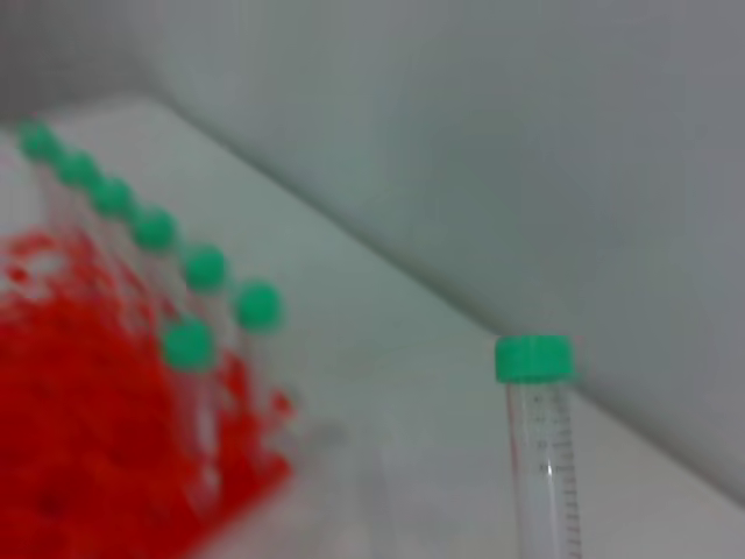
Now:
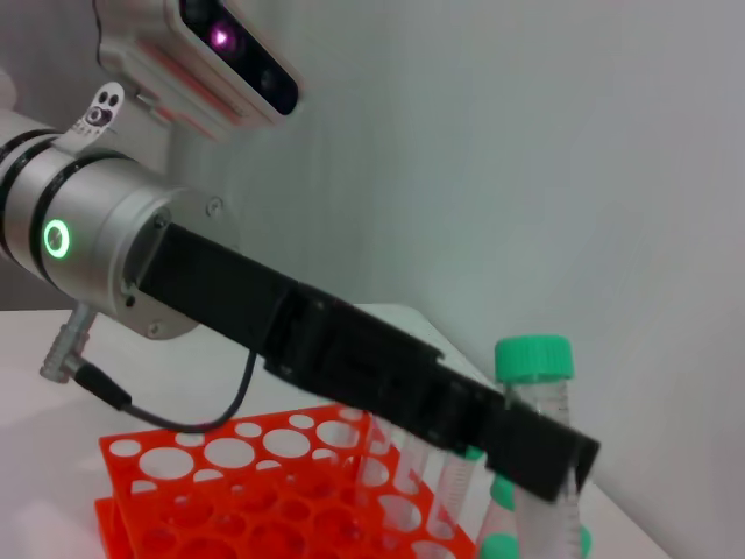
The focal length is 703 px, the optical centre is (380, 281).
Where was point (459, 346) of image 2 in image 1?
[252, 172]
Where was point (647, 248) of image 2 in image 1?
[390, 25]
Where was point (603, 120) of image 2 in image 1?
out of view
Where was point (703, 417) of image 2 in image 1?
[467, 187]
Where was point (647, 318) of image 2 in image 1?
[405, 100]
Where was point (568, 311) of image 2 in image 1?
[337, 111]
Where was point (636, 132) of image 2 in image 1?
out of view
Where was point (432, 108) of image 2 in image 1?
out of view
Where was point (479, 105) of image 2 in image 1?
out of view
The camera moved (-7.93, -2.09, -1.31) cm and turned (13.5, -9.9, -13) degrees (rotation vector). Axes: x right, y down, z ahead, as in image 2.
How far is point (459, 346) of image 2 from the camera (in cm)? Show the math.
Match in image 1: (252, 172)
Lens distortion: small
With the camera's turn undone = (252, 172) rotated by (-13.5, 9.9, 13) degrees = (384, 326)
Shift in x = 384 - 459 = -75 px
Pixels from centre = 384 - 380 = 4 px
Depth = (focal length × move right - pixels from centre × move ahead) / shift = (703 × (-7.93) - 4 × (-1.31)) / (-75) = (-5574.79 - (-5.24)) / (-75) = -5569.55 / (-75) = 74.3 cm
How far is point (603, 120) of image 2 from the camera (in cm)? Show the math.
Match in image 1: out of view, so can't triangulate
Depth by eye ≈ 57.5 cm
